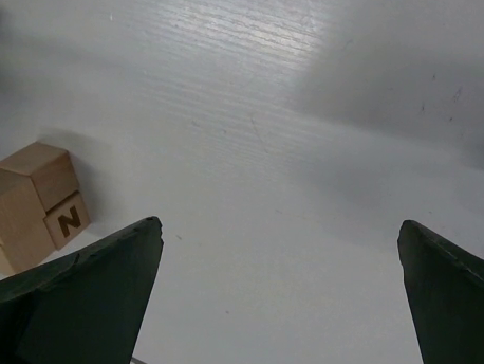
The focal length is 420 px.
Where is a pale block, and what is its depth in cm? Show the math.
Pixel: (44, 163)
Endpoints: (21, 149), (70, 194)
Size in pixels = √((70 - 21)² + (194 - 149)²) = 67 px
Real size ≈ 4.0 cm
Distance = focal length × real size / size in pixels = 420 × 4.0 / 67 = 25.1 cm
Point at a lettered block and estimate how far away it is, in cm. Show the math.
Pixel: (68, 220)
Endpoints: (49, 233), (85, 208)
Size in pixels = √((85 - 49)² + (233 - 208)²) = 44 px
Real size ≈ 2.8 cm
Distance = focal length × real size / size in pixels = 420 × 2.8 / 44 = 26.7 cm
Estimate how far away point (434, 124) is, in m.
0.17
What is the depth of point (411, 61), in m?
0.16
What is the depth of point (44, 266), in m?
0.10
